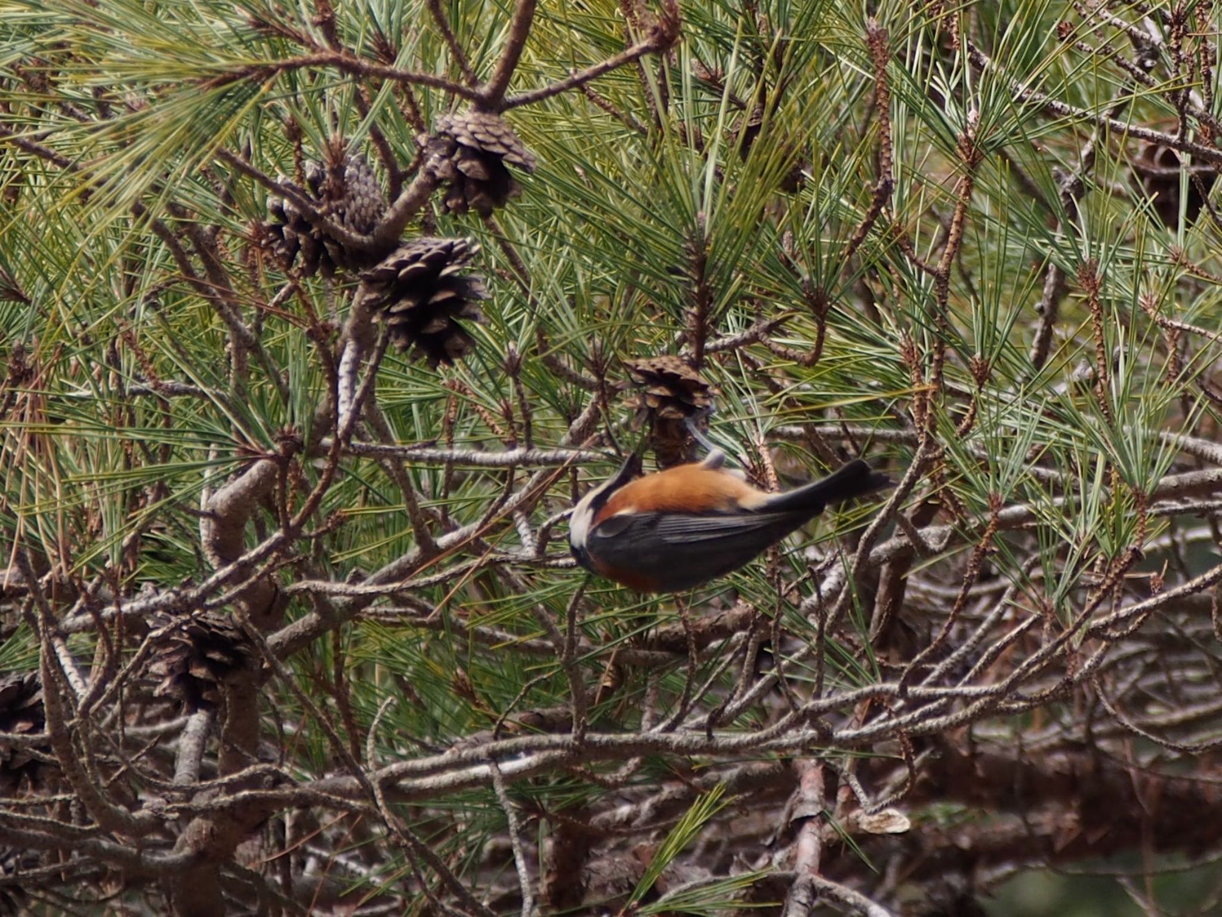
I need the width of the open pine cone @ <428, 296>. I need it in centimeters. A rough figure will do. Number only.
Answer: 4
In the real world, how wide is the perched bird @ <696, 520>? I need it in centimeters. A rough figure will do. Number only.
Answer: 4
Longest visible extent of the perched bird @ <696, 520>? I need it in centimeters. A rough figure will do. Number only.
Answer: 13
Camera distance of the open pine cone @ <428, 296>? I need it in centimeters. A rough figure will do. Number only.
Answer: 67
